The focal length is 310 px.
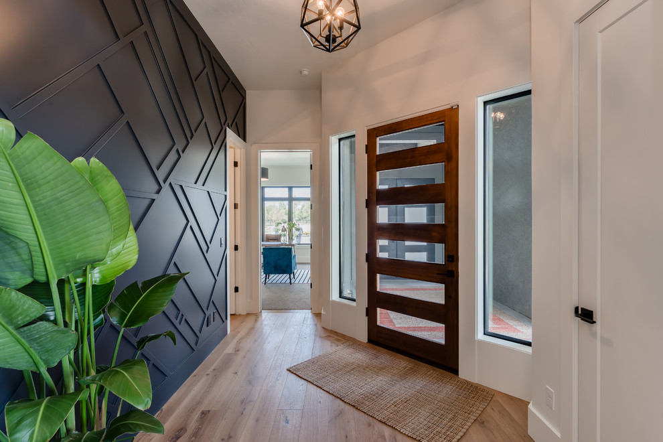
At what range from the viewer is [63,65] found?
1.33 metres

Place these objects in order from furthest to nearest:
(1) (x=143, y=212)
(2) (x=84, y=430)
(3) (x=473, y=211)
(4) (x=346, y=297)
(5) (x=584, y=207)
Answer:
(4) (x=346, y=297) → (3) (x=473, y=211) → (1) (x=143, y=212) → (5) (x=584, y=207) → (2) (x=84, y=430)

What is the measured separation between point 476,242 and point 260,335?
241cm

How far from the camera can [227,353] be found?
9.70 ft

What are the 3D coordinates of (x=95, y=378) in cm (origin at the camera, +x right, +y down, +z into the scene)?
(-68, 45, 89)

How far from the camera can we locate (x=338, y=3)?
168 centimetres

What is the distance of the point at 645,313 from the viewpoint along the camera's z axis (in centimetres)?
113

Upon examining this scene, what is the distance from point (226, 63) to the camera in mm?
3426

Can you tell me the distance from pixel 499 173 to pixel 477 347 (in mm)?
1329

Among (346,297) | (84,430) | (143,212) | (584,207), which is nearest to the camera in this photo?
(84,430)

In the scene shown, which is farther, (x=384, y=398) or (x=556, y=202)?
(x=384, y=398)

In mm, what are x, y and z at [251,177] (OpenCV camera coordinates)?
(-1084, -594, 4203)

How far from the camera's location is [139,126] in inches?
73.2

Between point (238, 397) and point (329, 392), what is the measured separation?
0.65 metres

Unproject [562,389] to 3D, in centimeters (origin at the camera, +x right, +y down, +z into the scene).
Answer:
(115, 84, 155)

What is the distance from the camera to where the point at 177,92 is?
235 cm

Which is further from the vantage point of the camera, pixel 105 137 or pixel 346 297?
pixel 346 297

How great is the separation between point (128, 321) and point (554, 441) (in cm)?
210

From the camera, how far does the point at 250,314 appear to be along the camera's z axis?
4.17m

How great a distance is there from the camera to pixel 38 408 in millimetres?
763

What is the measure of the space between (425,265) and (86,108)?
2516mm

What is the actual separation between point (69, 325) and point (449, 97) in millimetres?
2702

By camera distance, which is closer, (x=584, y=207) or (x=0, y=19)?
(x=0, y=19)
